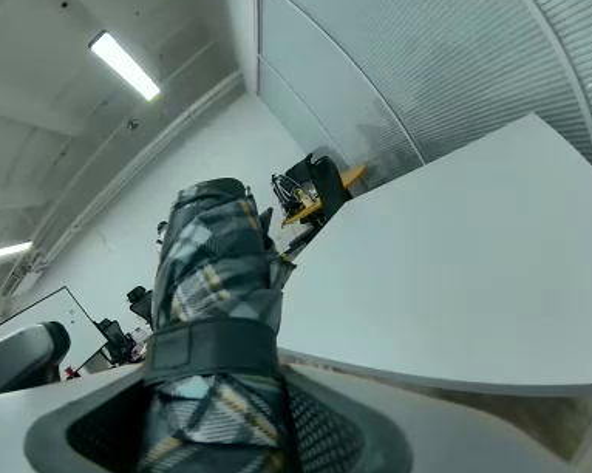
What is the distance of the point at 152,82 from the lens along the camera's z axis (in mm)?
1932

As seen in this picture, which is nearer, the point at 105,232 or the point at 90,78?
the point at 90,78

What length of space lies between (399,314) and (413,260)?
0.538ft

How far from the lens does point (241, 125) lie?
349.0cm

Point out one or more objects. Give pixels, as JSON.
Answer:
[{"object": "umbrella", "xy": [206, 356]}]

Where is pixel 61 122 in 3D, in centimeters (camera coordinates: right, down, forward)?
(-308.2, -168.9, 197.8)

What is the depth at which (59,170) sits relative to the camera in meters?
2.533

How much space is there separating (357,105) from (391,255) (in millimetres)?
1551

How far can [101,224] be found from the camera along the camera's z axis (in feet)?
10.596

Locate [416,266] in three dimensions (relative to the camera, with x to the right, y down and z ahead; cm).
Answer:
(26.3, 6.2, 51.2)

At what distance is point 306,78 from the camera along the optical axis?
197.9cm

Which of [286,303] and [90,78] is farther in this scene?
[90,78]

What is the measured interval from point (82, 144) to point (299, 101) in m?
3.421

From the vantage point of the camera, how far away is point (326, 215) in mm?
1811

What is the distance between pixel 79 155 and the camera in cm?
270.9

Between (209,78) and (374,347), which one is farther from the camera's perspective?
(209,78)

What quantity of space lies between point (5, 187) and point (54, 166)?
2.947 feet

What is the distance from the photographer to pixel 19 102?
4.045 ft
